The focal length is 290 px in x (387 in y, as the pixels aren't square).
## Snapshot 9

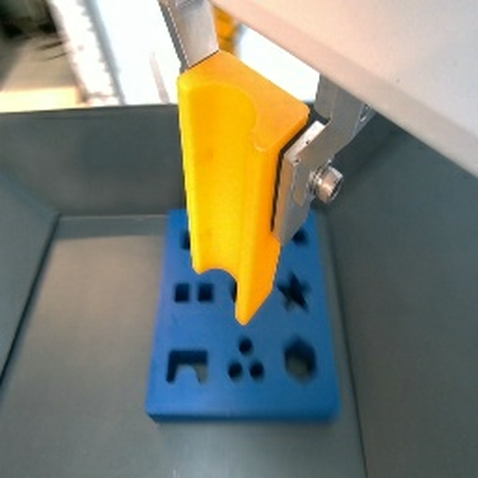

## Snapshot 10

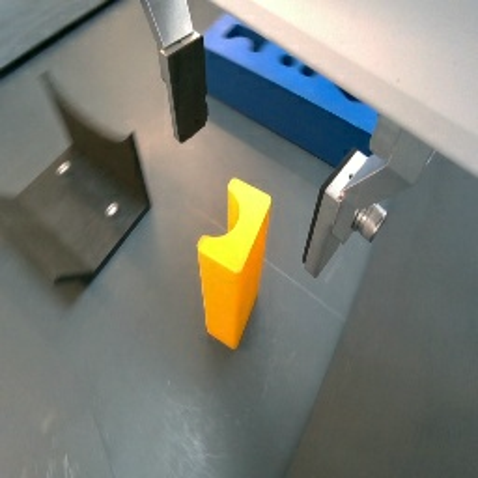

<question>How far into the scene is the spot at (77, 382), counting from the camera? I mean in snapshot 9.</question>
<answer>Approximately 407 millimetres.</answer>
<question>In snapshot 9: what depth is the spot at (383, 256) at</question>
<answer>Around 403 millimetres.</answer>
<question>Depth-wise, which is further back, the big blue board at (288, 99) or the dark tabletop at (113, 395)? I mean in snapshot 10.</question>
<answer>I think the big blue board.</answer>
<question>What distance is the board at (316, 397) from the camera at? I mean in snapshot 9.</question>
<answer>The board at (316, 397) sits about 340 millimetres away.</answer>
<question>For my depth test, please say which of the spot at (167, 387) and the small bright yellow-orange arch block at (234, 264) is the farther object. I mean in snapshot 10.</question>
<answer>The spot at (167, 387), I'd say.</answer>
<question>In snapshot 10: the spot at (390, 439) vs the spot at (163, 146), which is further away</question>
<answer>The spot at (163, 146) is deeper.</answer>
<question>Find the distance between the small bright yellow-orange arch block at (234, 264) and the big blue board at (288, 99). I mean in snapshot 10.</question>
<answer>roughly 212 millimetres</answer>
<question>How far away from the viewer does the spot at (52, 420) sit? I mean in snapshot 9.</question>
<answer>386 millimetres or so.</answer>
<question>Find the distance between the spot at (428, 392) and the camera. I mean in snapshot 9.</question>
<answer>Close to 316 millimetres.</answer>
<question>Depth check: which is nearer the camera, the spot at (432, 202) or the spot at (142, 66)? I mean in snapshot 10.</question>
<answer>The spot at (432, 202), I think.</answer>
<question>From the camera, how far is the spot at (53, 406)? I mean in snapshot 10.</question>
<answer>Close to 224 millimetres.</answer>
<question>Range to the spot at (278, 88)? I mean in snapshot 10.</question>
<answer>Approximately 322 millimetres.</answer>
